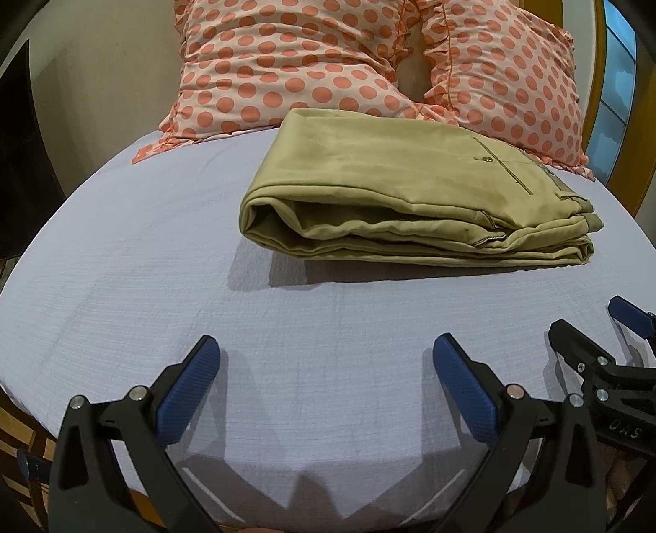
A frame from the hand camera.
How far does the camera sit from the pale lilac bed sheet at x=160, y=266?
A: 40 millimetres
B: 284 millimetres
C: 77 millimetres
D: 148 millimetres
Answer: D
How far into the scene is pixel x=236, y=287, counting from the camera?
A: 322 millimetres
B: 138 millimetres
C: 211 millimetres
D: 90 millimetres
Answer: B
Pixel x=529, y=340 vs pixel x=189, y=123: is the first one farther from the camera?
A: Yes
B: No
Answer: B
Does pixel x=250, y=433 appear closer to the camera than pixel x=525, y=298 in this picture?
A: Yes
B: No
Answer: A
Looking at this photo, what's the depth of pixel x=229, y=398?
A: 48 millimetres
B: 95 millimetres
Answer: B
Is pixel x=269, y=379 at less than 50 millimetres from the camera?
A: No
B: Yes
Answer: A
